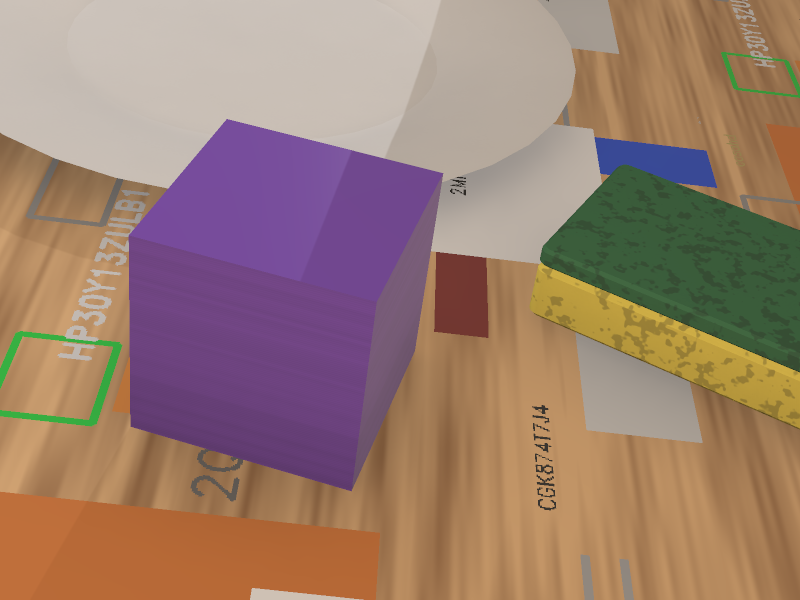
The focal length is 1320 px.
<question>Measure the straight-line distance from the point at 752,201 to the cube @ 279,300. In centimeters, please. Answer in JSON.</question>
<answer>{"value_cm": 22.9}</answer>
<question>How much is the distance from the point at 299,474 to the point at 641,250, in centimeters? Answer in JSON.</question>
<answer>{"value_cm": 12.7}</answer>
<question>Distance between the point at 359,546 and the point at 495,102 please
In centimeters, please. Answer in JSON.</question>
<answer>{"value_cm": 21.6}</answer>
<question>Estimate depth: the point at 495,102. In centimeters, please. Answer in JSON.</question>
<answer>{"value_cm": 48.4}</answer>
<question>Give me the depth of the cube @ 279,300. In centimeters, please. Answer in JSON.</question>
<answer>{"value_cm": 30.5}</answer>
<question>In terms of distance to the camera, which is greater: the point at 641,250 or the point at 666,156? Answer in JSON.</question>
<answer>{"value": "point at 666,156"}</answer>
<question>Estimate the camera's range to the point at 359,546. In centimeters, please. Answer in JSON.</question>
<answer>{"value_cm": 31.9}</answer>
